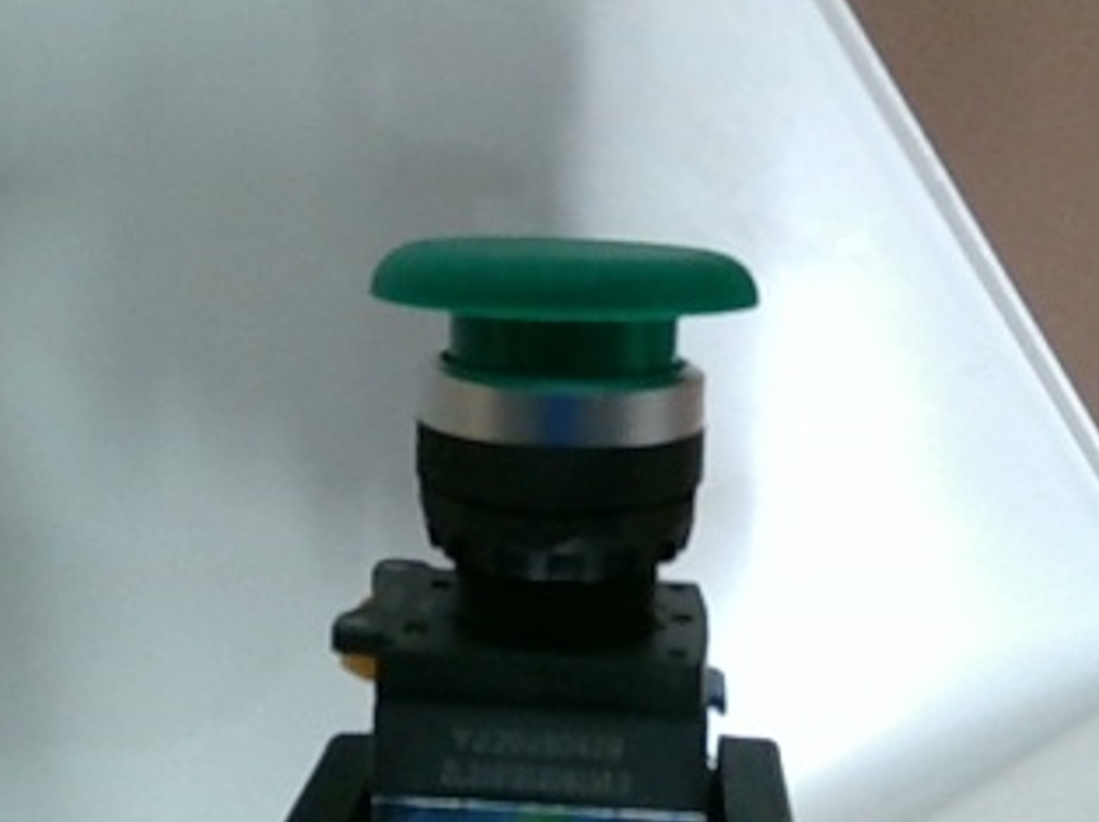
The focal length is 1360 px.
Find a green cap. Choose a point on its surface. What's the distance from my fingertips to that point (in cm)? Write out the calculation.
Where the fingertips would meet: at (560, 820), depth ≈ 16.4 cm
Green cap: at (561, 281), depth ≈ 13.0 cm
Forward = object depth - fingertip depth = 13.0 - 16.4 = -3.4 cm
Right of the fingertips ≈ 0.2 cm
Down from the fingertips ≈ -6.4 cm
Total distance = sqrt(forward^2 + right^2 + down^2) = sqrt((-3.4)^2 + 0.2^2 + (-6.4)^2) = 7.2 cm
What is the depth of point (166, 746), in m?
0.258
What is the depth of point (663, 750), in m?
0.125
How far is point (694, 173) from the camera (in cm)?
26.2
